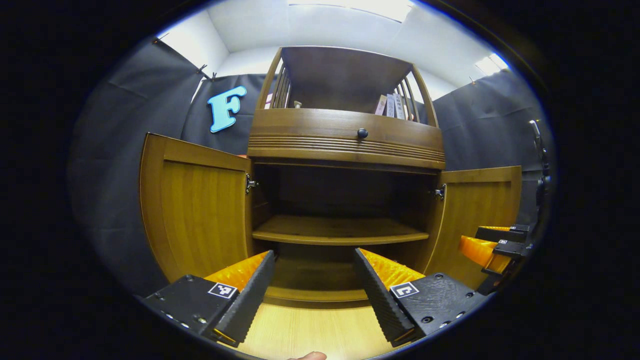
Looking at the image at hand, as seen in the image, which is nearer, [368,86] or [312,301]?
[312,301]

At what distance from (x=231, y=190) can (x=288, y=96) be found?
654 mm

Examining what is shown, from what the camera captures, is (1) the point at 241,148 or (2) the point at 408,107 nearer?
(2) the point at 408,107

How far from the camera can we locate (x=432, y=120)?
0.364 meters

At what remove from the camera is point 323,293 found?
1.391ft

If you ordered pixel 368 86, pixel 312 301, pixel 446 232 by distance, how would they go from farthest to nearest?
pixel 368 86, pixel 312 301, pixel 446 232

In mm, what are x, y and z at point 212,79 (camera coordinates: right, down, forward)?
(-731, -801, 689)

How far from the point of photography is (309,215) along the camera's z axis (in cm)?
64.5

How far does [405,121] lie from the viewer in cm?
35.6

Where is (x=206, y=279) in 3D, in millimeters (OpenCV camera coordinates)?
(-75, 74, 66)

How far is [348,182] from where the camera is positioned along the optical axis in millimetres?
781

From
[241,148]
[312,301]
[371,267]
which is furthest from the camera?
[241,148]

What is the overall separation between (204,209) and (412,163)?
0.456m

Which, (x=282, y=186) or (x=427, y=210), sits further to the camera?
(x=282, y=186)

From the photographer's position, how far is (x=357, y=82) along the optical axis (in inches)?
24.95

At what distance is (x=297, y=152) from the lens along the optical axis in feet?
1.133

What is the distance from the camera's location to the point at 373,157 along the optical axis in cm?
34.8

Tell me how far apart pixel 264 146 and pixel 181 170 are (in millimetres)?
211

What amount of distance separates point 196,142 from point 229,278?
924 mm

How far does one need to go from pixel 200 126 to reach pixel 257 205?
0.711 m

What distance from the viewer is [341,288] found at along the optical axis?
453mm

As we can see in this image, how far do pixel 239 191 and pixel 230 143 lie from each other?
0.588m

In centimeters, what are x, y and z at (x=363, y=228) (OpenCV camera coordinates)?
(14.1, 16.8, 47.5)
